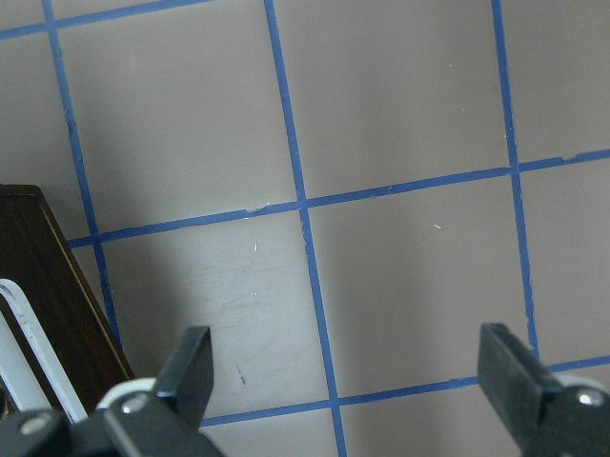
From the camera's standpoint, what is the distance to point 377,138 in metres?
0.490

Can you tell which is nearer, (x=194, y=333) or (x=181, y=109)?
(x=194, y=333)

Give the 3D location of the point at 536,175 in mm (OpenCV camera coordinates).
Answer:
(247, -56, 493)

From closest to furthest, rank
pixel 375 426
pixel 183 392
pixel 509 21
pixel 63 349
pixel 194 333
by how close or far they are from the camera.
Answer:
pixel 183 392, pixel 194 333, pixel 63 349, pixel 509 21, pixel 375 426

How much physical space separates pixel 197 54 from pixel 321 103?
0.470ft

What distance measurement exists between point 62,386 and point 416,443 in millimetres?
388

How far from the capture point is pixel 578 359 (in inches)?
20.33

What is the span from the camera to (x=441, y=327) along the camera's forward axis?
51.3 centimetres

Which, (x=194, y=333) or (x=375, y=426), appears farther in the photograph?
(x=375, y=426)

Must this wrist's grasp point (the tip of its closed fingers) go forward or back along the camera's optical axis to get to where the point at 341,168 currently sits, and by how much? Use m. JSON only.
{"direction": "forward", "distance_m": 0.335}

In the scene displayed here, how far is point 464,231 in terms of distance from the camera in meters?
0.501

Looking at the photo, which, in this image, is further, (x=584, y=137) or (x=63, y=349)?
(x=584, y=137)

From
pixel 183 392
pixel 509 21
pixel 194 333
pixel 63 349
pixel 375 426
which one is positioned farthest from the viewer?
pixel 375 426

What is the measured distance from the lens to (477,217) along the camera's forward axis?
0.499m

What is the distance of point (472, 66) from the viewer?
1.577 feet

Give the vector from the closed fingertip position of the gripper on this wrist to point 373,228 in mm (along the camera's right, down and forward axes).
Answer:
(56, -37, 342)

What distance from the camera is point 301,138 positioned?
0.491 meters

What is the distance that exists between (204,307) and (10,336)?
7.80 inches

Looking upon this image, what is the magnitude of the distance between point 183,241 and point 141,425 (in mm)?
426

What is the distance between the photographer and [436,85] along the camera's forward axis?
483mm

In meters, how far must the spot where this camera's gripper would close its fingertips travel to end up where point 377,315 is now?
0.364

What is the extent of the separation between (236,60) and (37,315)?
12.68 inches

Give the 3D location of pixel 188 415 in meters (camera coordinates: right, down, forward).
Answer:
(-0.032, 0.049, 0.115)

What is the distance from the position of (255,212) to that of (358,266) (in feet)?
0.429

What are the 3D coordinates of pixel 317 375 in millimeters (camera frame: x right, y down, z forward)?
(6, 174, 520)

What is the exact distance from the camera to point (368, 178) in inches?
19.49

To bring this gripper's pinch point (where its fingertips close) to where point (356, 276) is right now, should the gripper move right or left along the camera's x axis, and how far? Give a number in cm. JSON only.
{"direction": "right", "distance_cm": 3.9}
